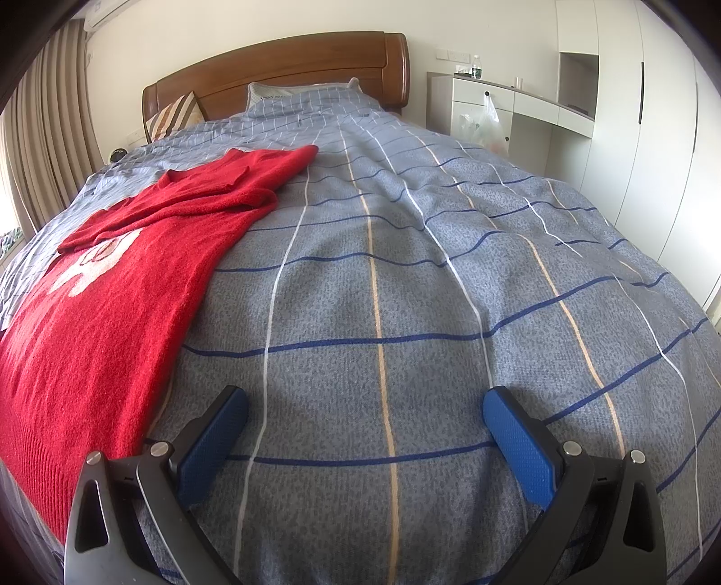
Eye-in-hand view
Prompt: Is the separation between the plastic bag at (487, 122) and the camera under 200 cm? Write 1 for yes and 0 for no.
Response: 1

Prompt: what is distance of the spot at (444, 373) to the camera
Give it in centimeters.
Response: 10.0 cm.

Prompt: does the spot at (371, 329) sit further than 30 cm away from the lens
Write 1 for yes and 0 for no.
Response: 0

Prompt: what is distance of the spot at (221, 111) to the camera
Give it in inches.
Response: 47.4 in.

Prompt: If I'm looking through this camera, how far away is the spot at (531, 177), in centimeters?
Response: 21.0 cm.

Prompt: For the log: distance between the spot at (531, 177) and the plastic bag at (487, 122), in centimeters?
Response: 135.0 cm.

